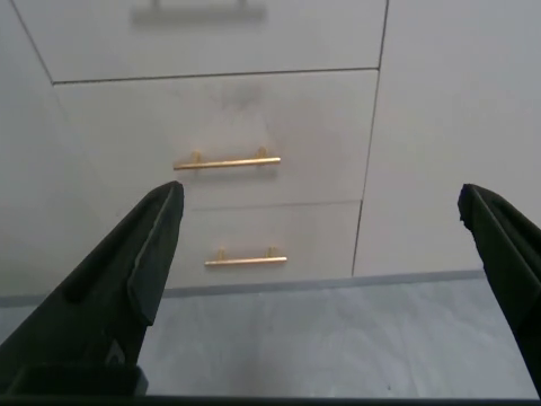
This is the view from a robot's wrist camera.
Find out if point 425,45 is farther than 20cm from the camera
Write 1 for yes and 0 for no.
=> 1
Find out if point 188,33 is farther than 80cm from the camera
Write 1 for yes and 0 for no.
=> 0
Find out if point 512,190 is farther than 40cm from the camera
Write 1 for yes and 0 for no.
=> 1
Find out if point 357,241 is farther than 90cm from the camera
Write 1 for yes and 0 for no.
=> 0
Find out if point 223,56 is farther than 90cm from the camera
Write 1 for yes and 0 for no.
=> 0
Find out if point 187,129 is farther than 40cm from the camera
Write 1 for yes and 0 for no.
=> 1
